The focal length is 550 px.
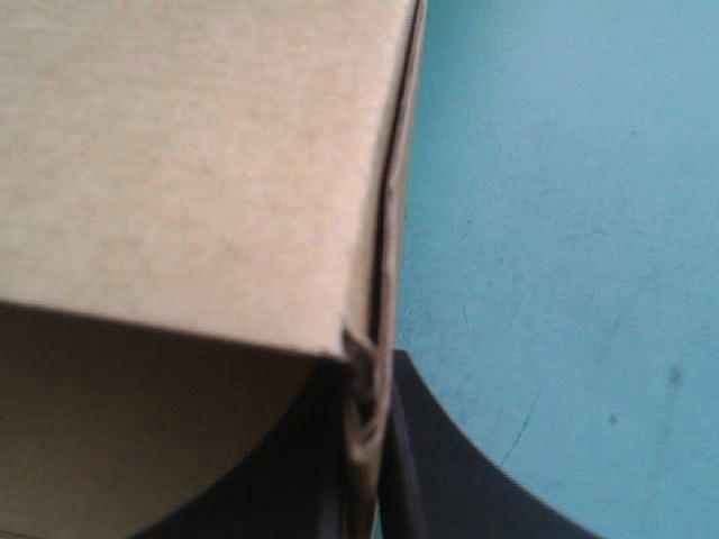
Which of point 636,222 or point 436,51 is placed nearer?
point 636,222

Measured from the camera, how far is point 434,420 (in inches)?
3.50

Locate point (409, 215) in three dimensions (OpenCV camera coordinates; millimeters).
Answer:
(28, -15, 304)

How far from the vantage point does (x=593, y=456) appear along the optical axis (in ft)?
0.767

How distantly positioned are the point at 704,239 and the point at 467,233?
0.120 meters

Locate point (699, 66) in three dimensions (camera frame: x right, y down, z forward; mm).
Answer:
(217, -112, 356)

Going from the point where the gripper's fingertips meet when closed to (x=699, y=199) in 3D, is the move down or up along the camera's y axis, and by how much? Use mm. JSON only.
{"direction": "up", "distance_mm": 56}

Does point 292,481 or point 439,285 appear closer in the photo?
point 292,481

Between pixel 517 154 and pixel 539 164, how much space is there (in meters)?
0.014

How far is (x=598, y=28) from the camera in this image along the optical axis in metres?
0.378

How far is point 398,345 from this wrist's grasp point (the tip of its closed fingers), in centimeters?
14.3

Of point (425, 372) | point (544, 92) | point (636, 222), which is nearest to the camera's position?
point (425, 372)

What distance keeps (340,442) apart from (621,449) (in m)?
0.196

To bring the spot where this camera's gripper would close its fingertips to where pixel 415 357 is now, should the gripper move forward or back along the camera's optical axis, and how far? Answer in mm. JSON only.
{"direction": "forward", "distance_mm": 137}

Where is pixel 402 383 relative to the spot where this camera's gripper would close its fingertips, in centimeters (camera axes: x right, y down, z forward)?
(0.7, -0.6, -2.1)

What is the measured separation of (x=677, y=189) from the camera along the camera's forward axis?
0.306m

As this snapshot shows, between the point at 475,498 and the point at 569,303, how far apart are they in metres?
0.222

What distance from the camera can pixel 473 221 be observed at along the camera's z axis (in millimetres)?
300

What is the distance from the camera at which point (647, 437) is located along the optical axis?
0.778 feet

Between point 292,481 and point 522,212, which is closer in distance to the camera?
point 292,481

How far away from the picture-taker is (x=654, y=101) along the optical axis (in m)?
0.342

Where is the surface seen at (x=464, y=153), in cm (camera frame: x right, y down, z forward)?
(6.3, -5.3, 32.6)

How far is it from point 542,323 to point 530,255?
0.126 ft

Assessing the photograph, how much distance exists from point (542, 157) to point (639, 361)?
0.124 m

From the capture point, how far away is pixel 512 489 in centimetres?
7.1

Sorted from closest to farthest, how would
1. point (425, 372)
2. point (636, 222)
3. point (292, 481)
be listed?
point (292, 481) → point (425, 372) → point (636, 222)

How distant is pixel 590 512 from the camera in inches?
8.76
